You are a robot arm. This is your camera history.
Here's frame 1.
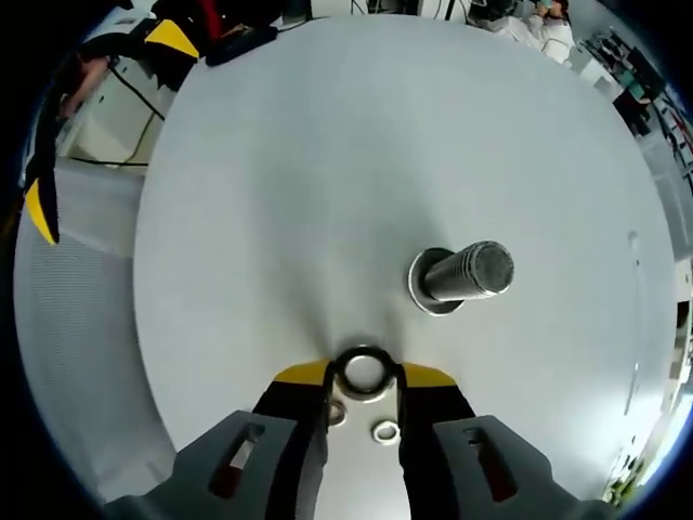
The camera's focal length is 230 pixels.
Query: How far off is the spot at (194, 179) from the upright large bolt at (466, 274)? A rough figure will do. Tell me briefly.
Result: Estimated: 20 centimeters.
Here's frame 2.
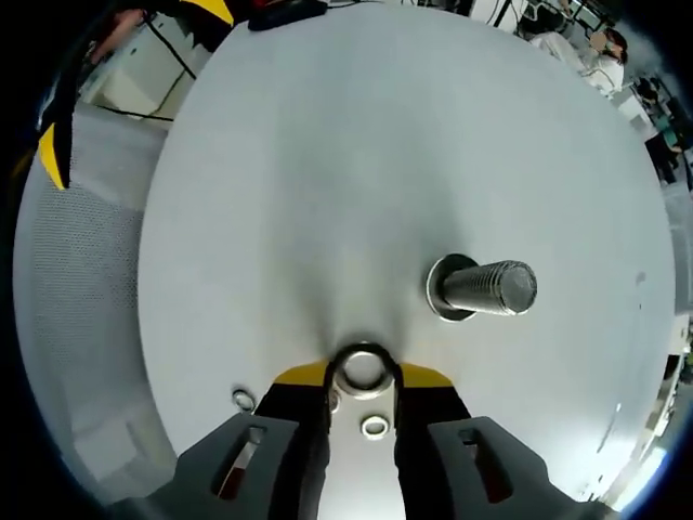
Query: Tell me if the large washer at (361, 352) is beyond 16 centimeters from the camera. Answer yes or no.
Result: no
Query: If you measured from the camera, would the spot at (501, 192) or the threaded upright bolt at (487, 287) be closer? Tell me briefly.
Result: It's the threaded upright bolt at (487, 287).
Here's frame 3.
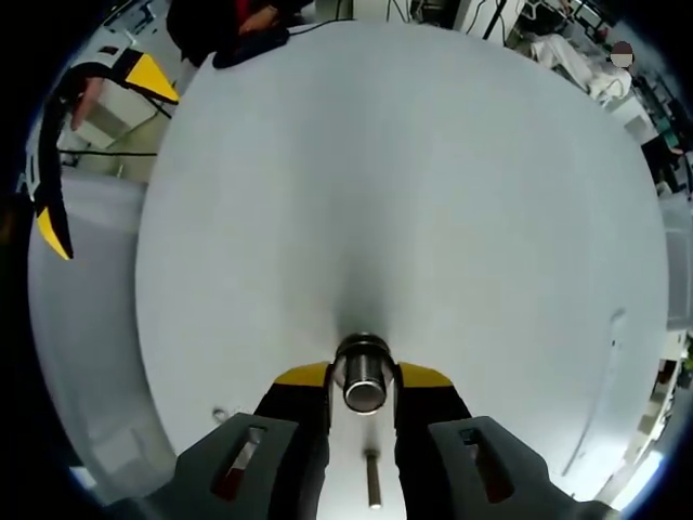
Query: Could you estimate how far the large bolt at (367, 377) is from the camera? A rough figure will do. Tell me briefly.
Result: That's 9 centimeters.
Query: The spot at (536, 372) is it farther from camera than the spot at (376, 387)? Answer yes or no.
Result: yes
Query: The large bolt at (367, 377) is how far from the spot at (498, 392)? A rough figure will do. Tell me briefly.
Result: My estimate is 14 centimeters.
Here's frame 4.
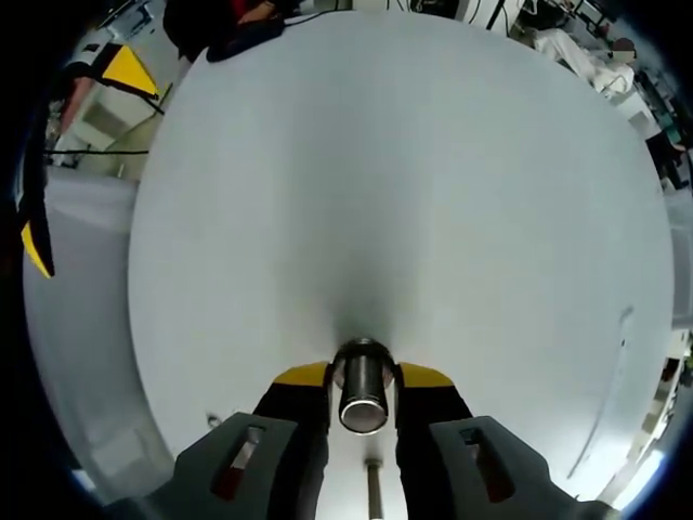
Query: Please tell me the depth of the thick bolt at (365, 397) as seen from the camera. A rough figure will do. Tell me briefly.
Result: I'd estimate 8 centimeters.
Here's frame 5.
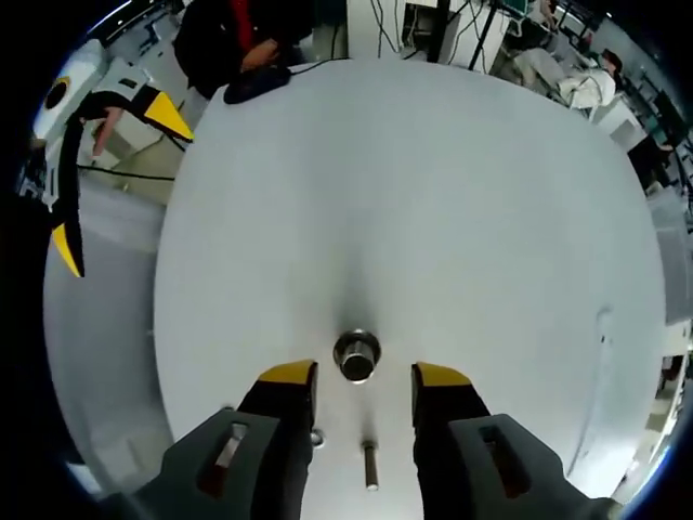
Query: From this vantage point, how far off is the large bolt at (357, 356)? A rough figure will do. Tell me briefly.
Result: Roughly 12 centimeters from the viewpoint.
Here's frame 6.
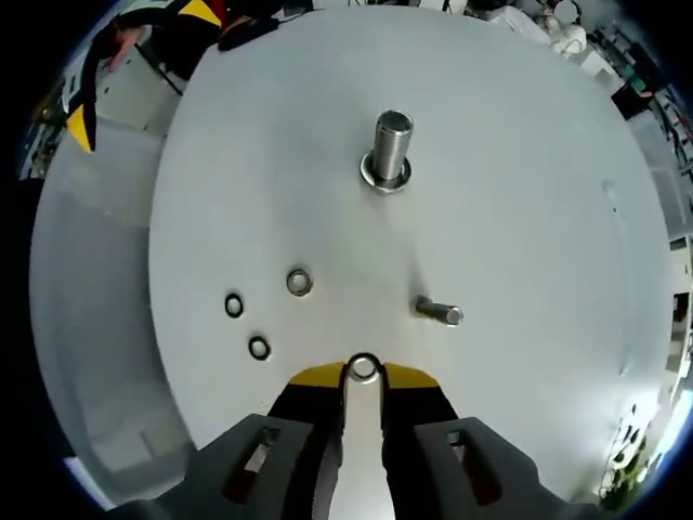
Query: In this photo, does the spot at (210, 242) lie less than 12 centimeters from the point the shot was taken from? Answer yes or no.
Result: no
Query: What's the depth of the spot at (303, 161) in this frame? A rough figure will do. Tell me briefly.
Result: The depth is 17 centimeters.
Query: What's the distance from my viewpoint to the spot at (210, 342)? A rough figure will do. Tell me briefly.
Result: 15 centimeters from the camera.
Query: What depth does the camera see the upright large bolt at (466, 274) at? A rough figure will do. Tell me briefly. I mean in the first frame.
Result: Somewhere near 7 centimeters.
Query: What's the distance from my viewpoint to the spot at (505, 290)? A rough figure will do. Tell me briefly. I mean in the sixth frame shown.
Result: That's 15 centimeters.
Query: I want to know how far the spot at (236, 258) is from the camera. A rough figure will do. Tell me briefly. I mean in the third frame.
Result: Maybe 16 centimeters.
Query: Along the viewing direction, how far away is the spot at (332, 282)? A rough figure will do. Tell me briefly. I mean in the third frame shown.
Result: 15 centimeters, roughly.
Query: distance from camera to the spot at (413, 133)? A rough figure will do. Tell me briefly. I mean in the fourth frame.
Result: 15 centimeters, roughly.
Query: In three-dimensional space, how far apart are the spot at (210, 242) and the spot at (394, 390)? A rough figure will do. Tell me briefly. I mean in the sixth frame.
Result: It comes to 17 centimeters.
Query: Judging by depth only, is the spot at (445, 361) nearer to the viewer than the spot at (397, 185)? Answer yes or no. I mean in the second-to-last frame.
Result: yes
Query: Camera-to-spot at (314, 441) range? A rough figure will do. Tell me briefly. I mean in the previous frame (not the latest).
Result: I'd say 16 centimeters.
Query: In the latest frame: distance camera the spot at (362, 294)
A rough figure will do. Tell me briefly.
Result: Looks like 15 centimeters.
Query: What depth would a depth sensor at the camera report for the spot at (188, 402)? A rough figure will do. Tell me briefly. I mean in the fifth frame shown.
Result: About 17 centimeters from the camera.
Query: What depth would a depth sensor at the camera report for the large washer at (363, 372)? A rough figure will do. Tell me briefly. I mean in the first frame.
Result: About 12 centimeters from the camera.
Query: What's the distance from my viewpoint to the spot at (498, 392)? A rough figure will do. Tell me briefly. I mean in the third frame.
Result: I'd say 14 centimeters.
